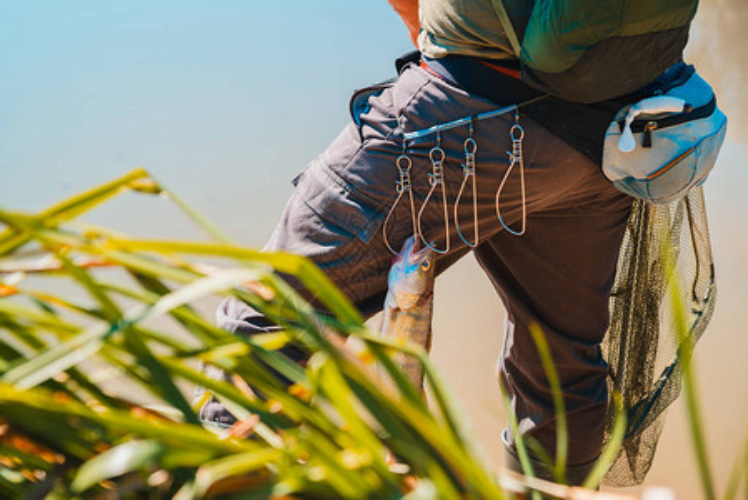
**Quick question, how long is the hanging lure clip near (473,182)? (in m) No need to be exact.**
~0.21 meters

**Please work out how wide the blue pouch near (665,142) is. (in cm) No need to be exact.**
~22 centimeters

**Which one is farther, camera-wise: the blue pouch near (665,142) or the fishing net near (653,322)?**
the fishing net

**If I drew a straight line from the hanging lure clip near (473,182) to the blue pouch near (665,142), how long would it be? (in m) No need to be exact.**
~0.32 meters

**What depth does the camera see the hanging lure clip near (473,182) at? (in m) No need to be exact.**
~2.11 meters

